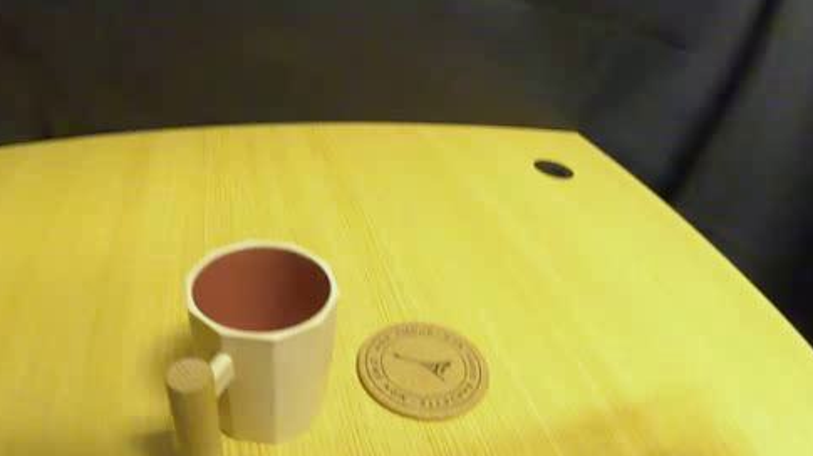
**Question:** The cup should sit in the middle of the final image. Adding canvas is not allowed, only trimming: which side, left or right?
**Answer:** right

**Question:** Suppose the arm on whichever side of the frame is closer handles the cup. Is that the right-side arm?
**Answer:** no

